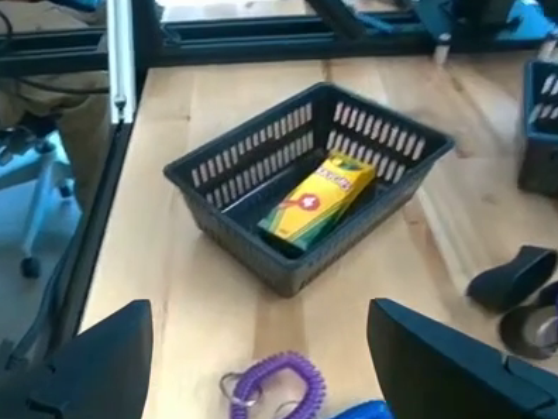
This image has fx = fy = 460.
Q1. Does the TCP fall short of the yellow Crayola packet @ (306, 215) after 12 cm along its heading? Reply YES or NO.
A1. YES

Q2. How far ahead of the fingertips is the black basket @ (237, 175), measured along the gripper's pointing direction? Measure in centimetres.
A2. 22.3

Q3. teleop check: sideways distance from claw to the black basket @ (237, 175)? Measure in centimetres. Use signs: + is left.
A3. +0.4

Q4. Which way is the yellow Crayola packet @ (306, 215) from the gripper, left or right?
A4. right

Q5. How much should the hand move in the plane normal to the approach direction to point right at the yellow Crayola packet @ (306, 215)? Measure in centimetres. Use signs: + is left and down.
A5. (-4.2, +3.8)

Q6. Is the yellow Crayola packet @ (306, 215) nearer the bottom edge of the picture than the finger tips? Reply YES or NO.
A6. NO

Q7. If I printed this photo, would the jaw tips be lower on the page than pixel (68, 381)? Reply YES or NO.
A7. NO

